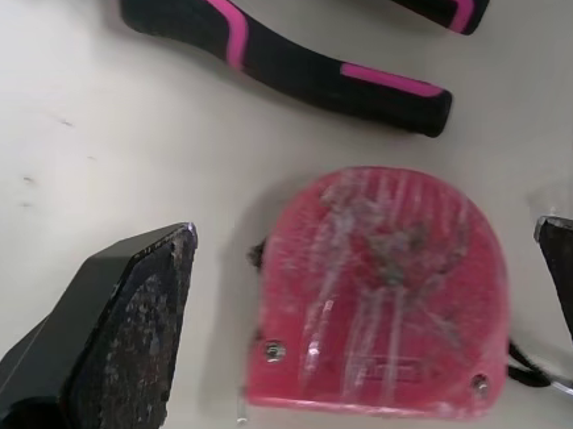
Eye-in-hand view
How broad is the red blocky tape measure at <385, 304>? 53 millimeters.
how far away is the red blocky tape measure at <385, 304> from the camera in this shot 109 millimeters.
